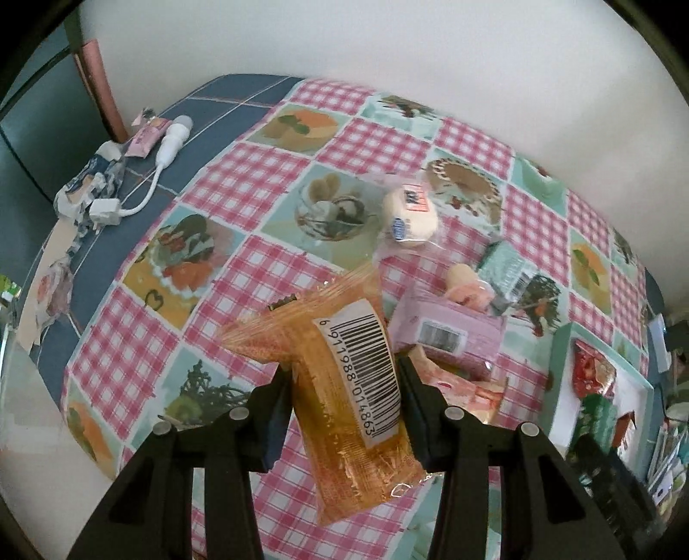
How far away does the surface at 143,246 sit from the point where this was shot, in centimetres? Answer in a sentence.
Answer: The z-distance from the camera to the surface at 143,246 is 24.1cm.
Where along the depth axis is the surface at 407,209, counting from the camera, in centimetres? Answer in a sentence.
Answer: The camera is separated from the surface at 407,209 by 22.0cm.
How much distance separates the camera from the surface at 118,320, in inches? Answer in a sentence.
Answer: Seen from the camera, the surface at 118,320 lies at a depth of 8.1in.
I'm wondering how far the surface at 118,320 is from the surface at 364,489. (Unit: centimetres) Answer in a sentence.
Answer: The surface at 364,489 and the surface at 118,320 sit about 28.0cm from each other.
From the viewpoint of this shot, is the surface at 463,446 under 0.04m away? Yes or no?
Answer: No
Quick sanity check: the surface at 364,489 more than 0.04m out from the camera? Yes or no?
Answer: Yes
